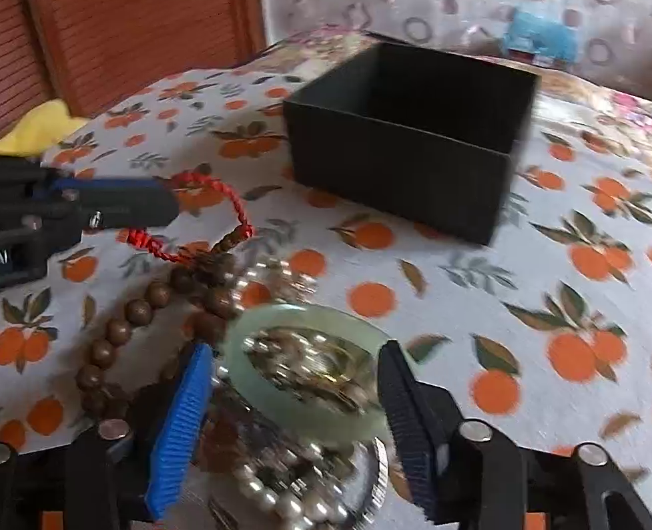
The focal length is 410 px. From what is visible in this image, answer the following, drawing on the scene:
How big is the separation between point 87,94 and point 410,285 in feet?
3.08

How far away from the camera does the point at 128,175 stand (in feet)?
0.91

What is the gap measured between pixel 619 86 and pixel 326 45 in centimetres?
143.3

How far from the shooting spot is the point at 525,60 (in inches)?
58.73

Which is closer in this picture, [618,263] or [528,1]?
[618,263]

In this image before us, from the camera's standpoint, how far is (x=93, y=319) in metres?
0.19

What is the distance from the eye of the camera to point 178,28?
0.97 metres

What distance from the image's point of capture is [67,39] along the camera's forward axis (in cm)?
67.7

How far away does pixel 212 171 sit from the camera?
0.891 ft

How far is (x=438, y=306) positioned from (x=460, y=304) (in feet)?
0.04

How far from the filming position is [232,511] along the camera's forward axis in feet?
0.41

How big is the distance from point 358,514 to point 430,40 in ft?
7.06

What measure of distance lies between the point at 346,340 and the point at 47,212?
0.398ft

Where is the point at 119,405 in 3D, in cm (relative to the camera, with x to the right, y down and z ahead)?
(-8.3, 5.8, 14.5)

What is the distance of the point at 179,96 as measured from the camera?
1.240 ft

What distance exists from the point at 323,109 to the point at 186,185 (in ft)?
0.37

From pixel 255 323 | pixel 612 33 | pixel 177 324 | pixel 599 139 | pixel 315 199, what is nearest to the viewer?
pixel 255 323

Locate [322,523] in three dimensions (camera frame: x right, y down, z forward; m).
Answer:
(0.000, 0.079, 0.109)

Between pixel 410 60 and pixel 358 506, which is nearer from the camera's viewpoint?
pixel 358 506

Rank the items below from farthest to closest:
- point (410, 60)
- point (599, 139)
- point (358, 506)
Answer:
point (599, 139)
point (410, 60)
point (358, 506)

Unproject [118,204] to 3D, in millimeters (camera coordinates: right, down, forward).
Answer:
(-78, -23, 141)

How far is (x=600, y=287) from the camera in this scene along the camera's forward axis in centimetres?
18.1

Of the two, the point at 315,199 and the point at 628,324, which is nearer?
the point at 628,324
